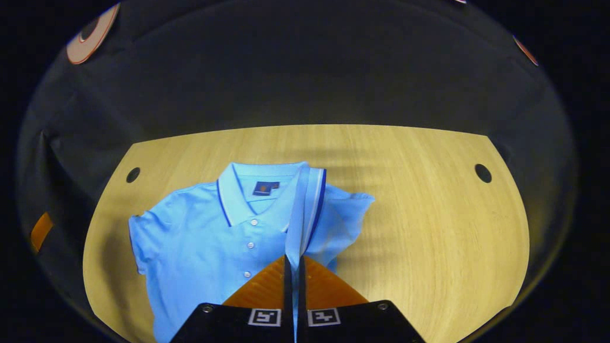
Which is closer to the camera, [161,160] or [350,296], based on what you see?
[350,296]

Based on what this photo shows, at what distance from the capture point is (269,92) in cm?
30.4

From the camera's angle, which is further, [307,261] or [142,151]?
[142,151]

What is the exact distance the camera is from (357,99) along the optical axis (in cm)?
31.6

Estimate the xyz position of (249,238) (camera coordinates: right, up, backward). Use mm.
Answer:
(-72, -100, -226)

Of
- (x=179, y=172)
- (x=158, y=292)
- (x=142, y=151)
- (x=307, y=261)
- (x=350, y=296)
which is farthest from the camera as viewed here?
(x=142, y=151)

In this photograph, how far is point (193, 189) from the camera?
0.955ft

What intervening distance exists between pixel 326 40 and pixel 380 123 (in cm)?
23.6

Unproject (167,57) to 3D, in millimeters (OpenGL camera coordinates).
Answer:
(-217, 216, -190)

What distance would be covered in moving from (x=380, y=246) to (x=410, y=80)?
306 millimetres

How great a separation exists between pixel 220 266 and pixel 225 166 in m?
0.206

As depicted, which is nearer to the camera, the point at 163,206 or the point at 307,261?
the point at 307,261

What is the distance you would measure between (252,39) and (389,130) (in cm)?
33.0

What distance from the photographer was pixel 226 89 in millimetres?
286

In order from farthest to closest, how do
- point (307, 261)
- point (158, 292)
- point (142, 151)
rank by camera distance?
point (142, 151), point (158, 292), point (307, 261)

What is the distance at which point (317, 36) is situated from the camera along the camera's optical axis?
195 millimetres

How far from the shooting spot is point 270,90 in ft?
0.980

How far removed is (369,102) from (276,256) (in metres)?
0.331

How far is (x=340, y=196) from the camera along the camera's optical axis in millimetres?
254

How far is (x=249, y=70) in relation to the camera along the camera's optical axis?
0.252 m

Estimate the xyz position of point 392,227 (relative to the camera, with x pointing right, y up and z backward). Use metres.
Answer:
(0.125, -0.089, -0.237)

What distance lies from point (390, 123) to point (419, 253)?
0.990 ft

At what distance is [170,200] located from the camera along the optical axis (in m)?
0.278
